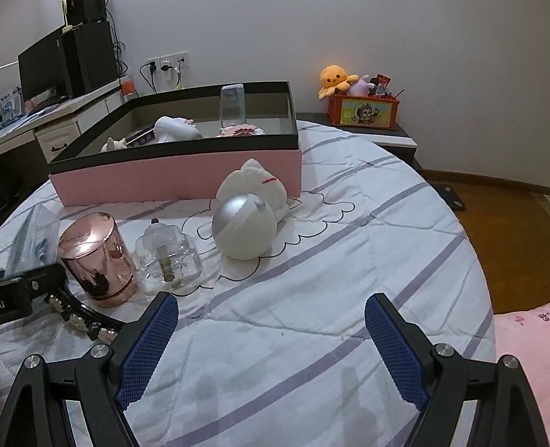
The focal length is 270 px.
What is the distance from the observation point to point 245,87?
1.228ft

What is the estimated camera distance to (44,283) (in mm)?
125

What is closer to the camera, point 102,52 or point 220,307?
point 220,307

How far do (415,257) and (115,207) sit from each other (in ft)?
0.885

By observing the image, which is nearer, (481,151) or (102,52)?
(102,52)

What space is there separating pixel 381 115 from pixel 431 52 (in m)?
0.538

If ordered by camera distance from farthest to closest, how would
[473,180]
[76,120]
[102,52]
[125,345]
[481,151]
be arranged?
[473,180] → [481,151] → [102,52] → [76,120] → [125,345]

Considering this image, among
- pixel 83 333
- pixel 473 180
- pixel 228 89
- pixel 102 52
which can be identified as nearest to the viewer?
pixel 83 333

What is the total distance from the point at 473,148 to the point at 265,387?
1.911 m

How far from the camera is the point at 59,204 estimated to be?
242 millimetres

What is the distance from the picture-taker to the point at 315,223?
0.203m

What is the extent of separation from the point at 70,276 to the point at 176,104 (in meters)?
0.323

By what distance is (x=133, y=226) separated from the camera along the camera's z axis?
0.685 feet

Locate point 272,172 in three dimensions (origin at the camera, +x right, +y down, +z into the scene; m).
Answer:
(-0.002, -0.042, 0.219)

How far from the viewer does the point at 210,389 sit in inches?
4.38

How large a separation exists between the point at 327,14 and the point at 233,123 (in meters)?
1.138

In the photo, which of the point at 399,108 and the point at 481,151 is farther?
the point at 481,151

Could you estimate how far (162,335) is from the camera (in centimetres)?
9.1

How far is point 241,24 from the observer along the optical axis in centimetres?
101.2

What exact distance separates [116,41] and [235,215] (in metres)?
1.520

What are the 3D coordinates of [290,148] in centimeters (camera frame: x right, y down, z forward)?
(1.2, -6.0, 20.6)

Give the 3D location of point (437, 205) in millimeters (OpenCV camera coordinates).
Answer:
(152, -17, 216)

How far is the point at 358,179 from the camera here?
0.249 m
